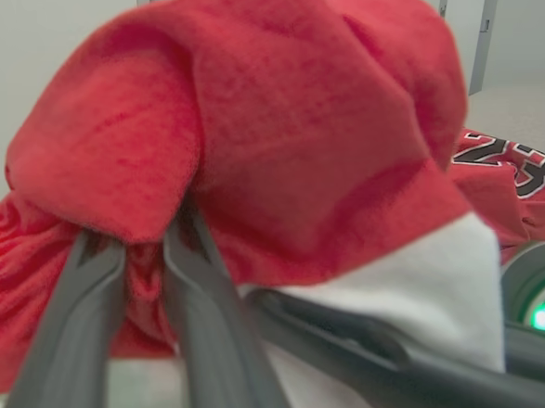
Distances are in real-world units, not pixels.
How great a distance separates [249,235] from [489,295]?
0.045 meters

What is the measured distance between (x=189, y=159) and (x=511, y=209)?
17.93 inches

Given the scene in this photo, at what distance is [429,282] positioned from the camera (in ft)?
0.317

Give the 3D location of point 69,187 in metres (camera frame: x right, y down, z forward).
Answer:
(-0.040, -0.003, 0.085)

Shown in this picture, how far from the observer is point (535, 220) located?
0.489 metres

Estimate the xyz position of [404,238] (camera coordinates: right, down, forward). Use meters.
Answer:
(0.025, 0.006, 0.098)

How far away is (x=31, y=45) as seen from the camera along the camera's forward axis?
21.43 inches

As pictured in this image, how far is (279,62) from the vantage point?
0.285 ft

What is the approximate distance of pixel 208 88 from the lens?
85mm

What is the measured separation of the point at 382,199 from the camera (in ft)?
0.327

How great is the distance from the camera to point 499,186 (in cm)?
48.2

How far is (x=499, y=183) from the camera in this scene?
1.581 ft

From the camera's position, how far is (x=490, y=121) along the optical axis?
87.9cm

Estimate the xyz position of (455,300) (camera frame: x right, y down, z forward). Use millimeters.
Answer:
(33, 18, 97)
